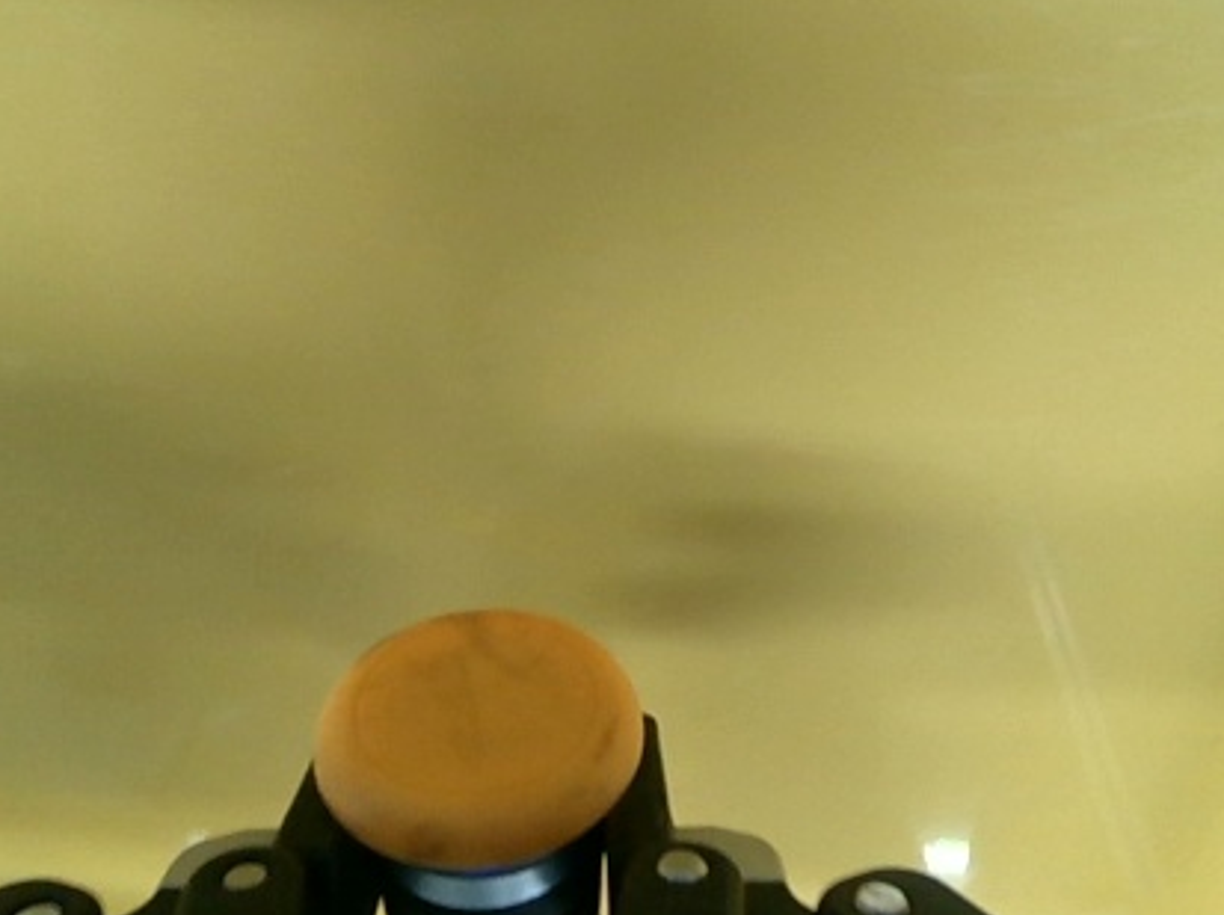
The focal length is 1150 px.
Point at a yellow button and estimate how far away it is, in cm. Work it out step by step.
Location: (484, 732)
Edges: (318, 740), (641, 740)
Apparent size = 641 - 318 = 323 px
Physical size: about 3.8 cm
Distance = focal length * physical size / apparent size = 1150 * 3.8 / 323 = 13.5 cm
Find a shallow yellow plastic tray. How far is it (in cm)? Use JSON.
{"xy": [807, 170], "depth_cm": 15.7}
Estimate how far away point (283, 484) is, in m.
0.192
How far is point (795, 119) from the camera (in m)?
0.154
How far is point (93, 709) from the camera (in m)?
0.224
